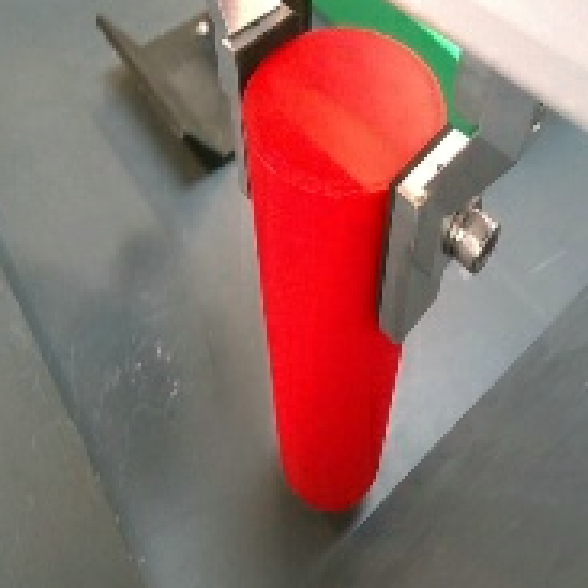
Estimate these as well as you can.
what's the real distance the spot at pixel (329, 342) to the spot at pixel (573, 142)
A rough figure will do.
Approx. 32cm.

Does the spot at pixel (152, 445) lie beyond 20cm of the camera?
Yes.

Looking at this photo, what's the depth of the spot at pixel (24, 509)? A rough figure will do.
Approx. 21cm.

